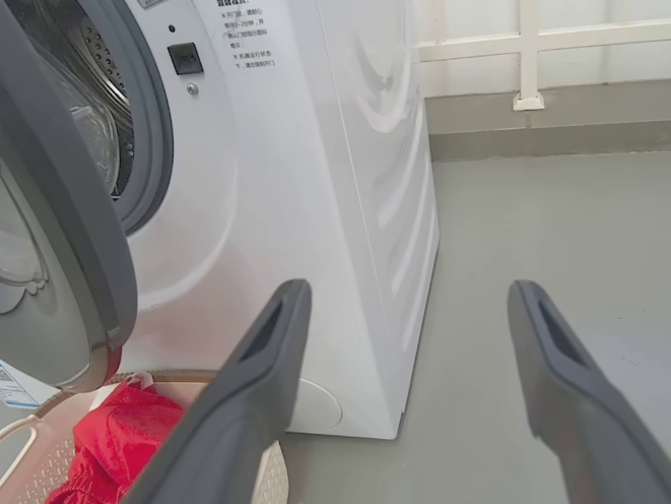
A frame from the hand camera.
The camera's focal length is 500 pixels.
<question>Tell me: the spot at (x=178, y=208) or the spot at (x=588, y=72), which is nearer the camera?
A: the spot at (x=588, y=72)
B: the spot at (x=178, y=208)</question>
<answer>B</answer>
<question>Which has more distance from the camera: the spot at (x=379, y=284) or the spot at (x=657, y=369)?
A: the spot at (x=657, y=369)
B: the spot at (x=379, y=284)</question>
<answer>A</answer>
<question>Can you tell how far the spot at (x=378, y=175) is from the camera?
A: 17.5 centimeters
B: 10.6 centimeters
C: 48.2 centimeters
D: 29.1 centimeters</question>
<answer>C</answer>
